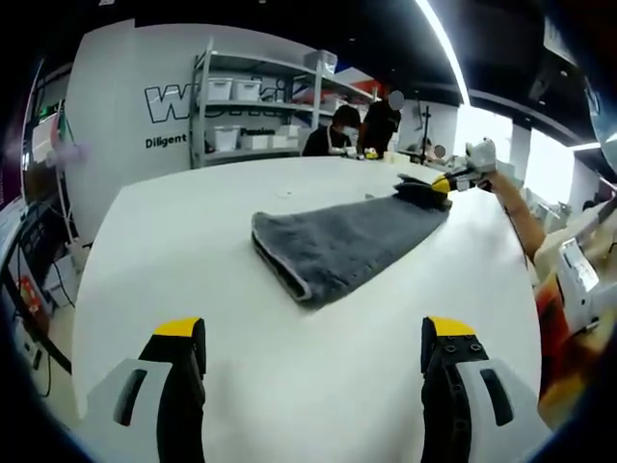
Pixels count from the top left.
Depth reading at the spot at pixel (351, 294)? About 8.2 in.
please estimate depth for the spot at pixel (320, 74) About 85.0 in.
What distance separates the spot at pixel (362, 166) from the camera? About 42.2 in.
